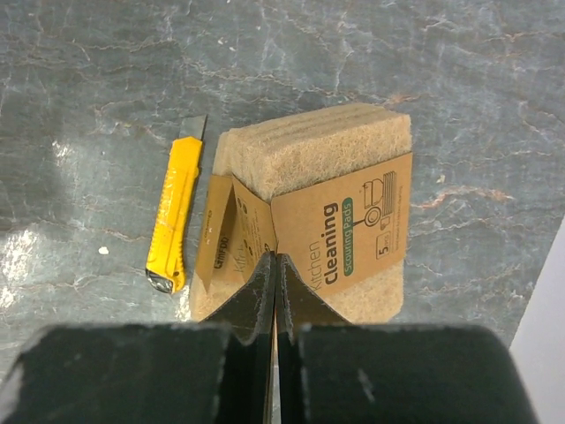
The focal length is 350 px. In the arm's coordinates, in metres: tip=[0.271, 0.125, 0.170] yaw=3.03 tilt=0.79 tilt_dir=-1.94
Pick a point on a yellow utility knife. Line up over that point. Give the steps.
Yellow utility knife: at (165, 273)
Where the gripper would land: (231, 217)
Error right in the image ~ -0.056 m
Error up in the image ~ -0.042 m
Image right, in the arm's axes = (cos(yaw), sin(yaw)) = (cos(3.03), sin(3.03)) = (-0.994, 0.111)
Image up, in the arm's axes = (-sin(yaw), cos(yaw)) = (-0.111, -0.994)
Move = error right * image right + error up * image up = -0.056 * (-0.994, 0.111) + (-0.042) * (-0.111, -0.994) = (0.060, 0.036) m
Goal = tip + move = (0.271, 0.125) + (0.060, 0.036) = (0.331, 0.161) m
Distance to move = sqrt(0.060**2 + 0.036**2) = 0.070 m
Lined up to begin with (within 0.02 m)? 0.070 >= 0.02, so no
